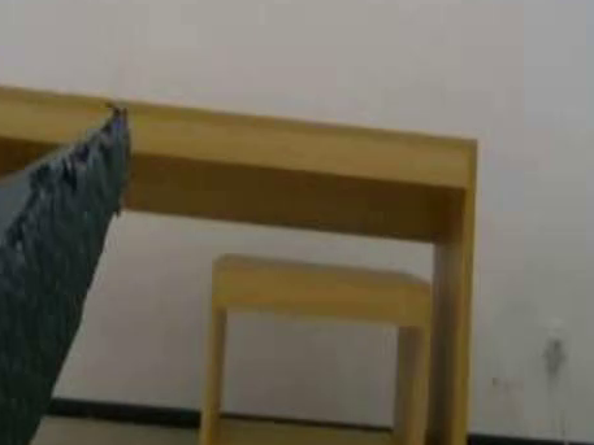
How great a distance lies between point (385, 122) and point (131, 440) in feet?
3.693

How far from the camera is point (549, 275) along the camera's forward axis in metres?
2.213

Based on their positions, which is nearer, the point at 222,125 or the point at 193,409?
the point at 222,125

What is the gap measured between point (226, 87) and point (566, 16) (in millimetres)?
1247

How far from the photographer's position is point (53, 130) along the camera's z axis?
1590 mm

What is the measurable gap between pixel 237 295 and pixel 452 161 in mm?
603

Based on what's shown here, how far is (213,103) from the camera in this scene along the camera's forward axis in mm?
2189

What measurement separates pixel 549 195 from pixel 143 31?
1495 millimetres

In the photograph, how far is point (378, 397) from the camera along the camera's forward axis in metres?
2.170

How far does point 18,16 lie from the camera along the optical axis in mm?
2179

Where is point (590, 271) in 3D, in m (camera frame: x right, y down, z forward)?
(1.051, 0.131, 2.215)

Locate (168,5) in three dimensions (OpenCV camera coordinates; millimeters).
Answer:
(-445, -569, 2182)

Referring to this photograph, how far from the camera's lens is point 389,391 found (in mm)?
2171

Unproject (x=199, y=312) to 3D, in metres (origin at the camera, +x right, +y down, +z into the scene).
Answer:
(-0.326, 0.221, 2.203)

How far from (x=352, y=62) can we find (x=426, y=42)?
0.274 metres

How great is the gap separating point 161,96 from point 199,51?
174 mm

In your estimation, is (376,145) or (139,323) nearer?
(376,145)

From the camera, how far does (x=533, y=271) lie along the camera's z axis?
221.3 centimetres

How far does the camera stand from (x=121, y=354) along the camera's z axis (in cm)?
219.4

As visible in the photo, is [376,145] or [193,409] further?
[193,409]

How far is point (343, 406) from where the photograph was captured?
2168 millimetres
